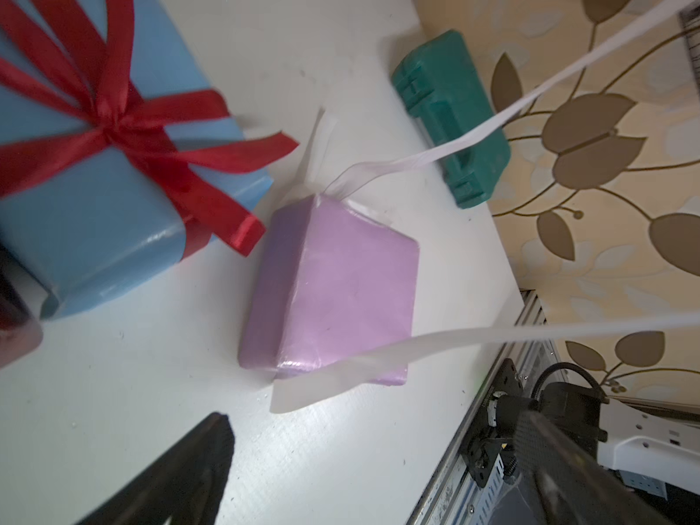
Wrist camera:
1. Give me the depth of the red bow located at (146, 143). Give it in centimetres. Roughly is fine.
16cm.
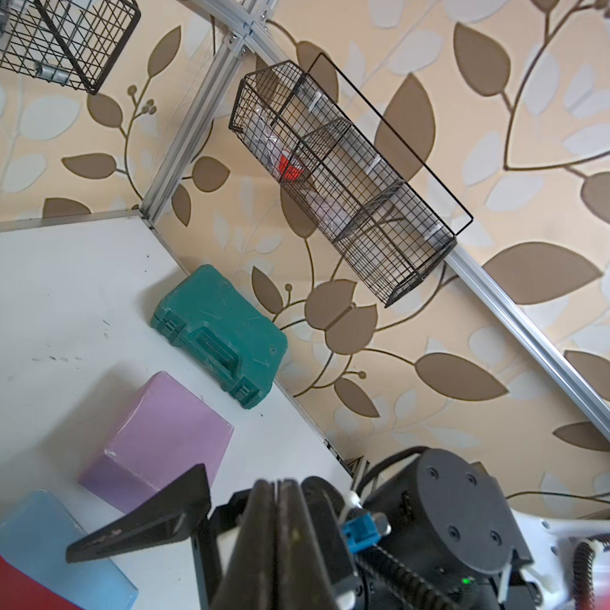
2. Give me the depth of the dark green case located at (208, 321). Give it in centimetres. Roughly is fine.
62cm.
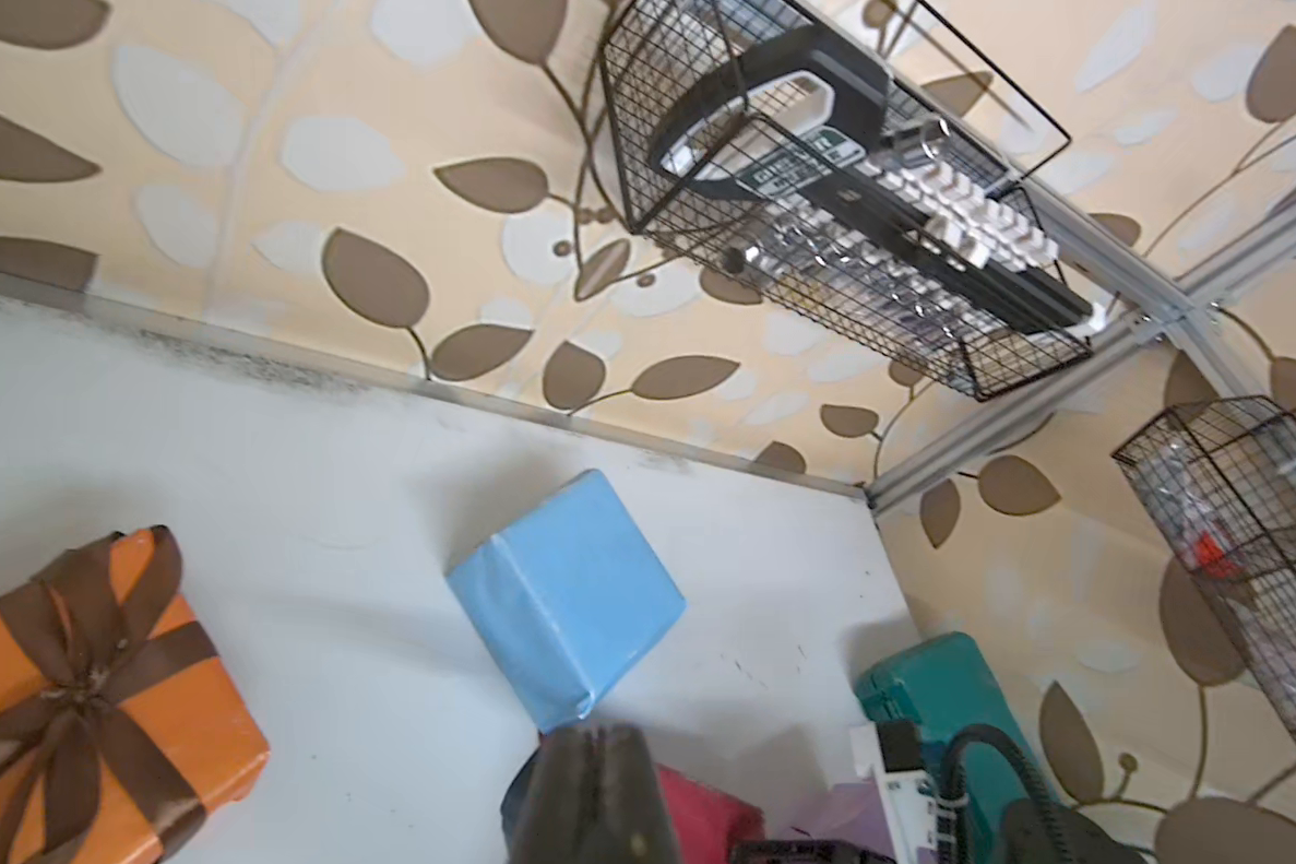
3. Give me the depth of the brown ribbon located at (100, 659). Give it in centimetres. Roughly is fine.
35cm.
